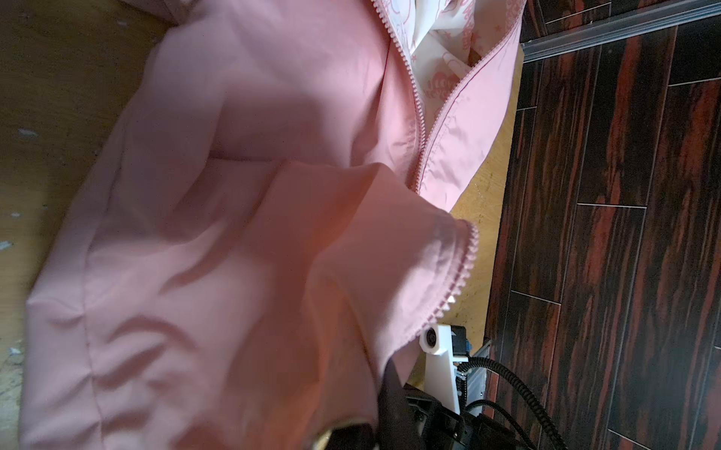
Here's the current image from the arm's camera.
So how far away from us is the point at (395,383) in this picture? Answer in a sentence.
The point at (395,383) sits 0.080 meters from the camera.
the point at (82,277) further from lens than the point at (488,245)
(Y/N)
N
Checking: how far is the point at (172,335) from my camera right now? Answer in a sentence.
From where the picture was taken, the point at (172,335) is about 0.153 meters away.
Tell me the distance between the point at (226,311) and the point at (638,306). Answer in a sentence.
Measured point to point, the point at (226,311) and the point at (638,306) are 0.740 meters apart.
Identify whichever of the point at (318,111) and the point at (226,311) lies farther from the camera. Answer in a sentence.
When the point at (318,111) and the point at (226,311) are compared by camera distance, the farther is the point at (318,111).
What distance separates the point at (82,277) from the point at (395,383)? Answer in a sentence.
In the real scene, the point at (82,277) and the point at (395,383) are separated by 0.155 meters, point to point.
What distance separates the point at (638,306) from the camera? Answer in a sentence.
The depth at the point at (638,306) is 0.520 meters.
